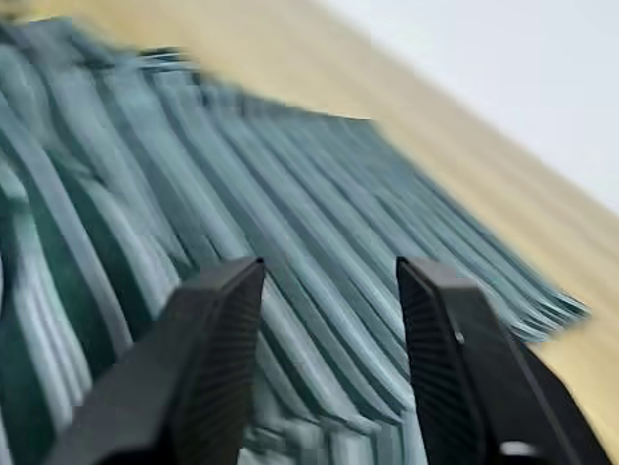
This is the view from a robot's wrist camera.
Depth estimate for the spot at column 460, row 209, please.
39.5 cm
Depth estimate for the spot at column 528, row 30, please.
56.4 cm
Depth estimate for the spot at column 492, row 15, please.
57.8 cm
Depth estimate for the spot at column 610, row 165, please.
56.4 cm
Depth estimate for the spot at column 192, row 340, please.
6.3 cm
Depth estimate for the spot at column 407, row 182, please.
38.4 cm
